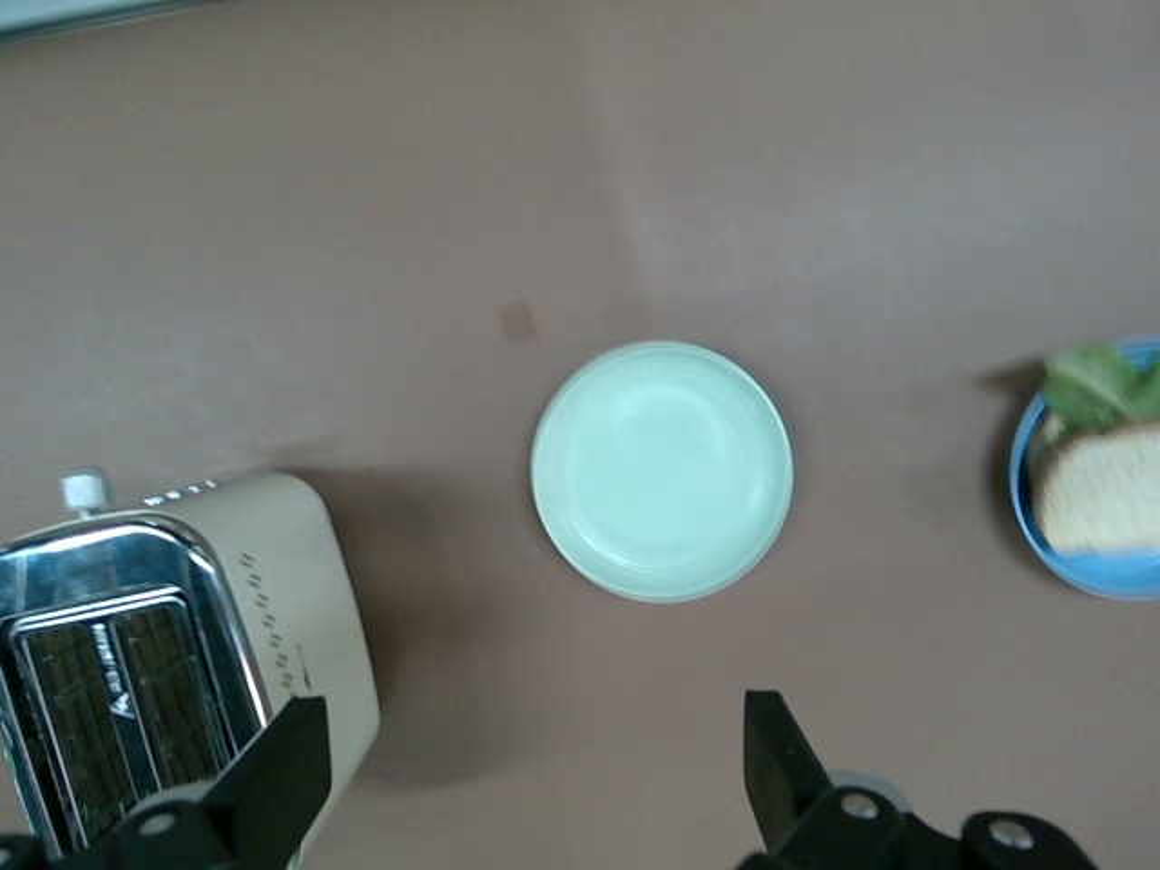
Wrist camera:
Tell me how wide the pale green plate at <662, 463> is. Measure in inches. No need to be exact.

8 inches.

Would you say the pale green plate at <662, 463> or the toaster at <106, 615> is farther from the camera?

The pale green plate.

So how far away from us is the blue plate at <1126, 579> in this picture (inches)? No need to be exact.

22 inches.

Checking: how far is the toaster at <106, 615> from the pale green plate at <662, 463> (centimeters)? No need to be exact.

38 centimeters.

